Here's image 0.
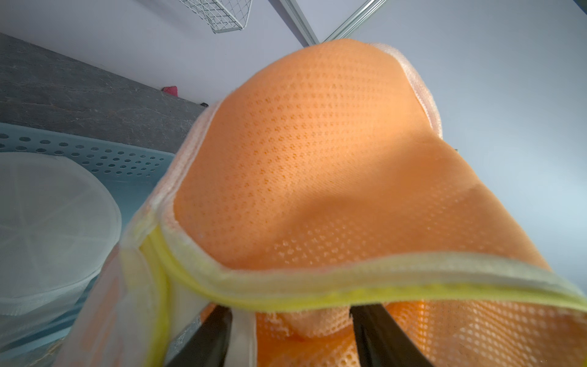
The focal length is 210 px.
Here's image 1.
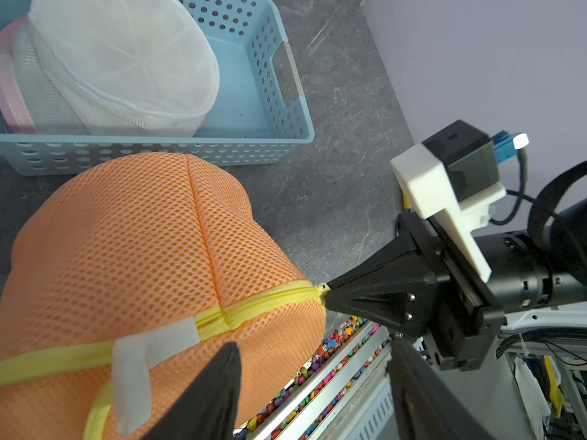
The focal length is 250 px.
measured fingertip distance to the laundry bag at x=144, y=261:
9.3 centimeters
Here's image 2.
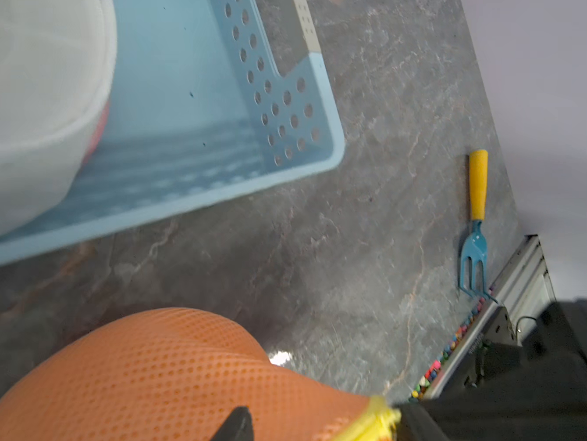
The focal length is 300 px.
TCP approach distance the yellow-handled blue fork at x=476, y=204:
35.7 centimeters
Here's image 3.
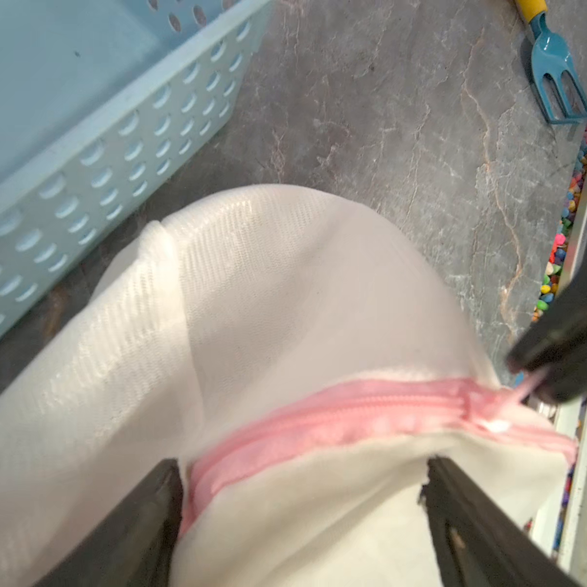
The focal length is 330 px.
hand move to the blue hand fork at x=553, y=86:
right 24.3 centimeters, up 10.8 centimeters and forward 30.2 centimeters
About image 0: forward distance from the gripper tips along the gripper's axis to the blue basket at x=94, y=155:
21.4 centimeters
